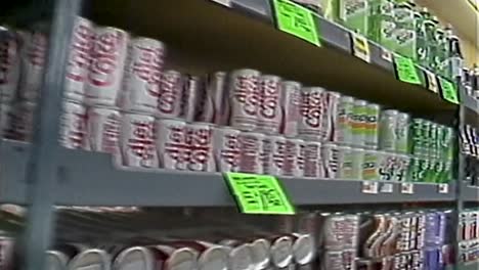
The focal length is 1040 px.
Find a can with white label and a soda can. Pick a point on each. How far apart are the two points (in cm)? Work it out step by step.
Can with white label: at (106, 65), depth ≈ 169.5 cm
Soda can: at (79, 59), depth ≈ 164.3 cm
Difference in the image plane ≈ 3.8 cm
Depth difference = 169.5 - 164.3 = 5.2 cm
Distance = √(difference in the image plane² + depth difference²) = √(3.8² + 5.2²) = 6.4 cm
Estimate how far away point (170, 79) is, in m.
1.869
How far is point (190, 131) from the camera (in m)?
1.861
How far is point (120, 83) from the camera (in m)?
1.721
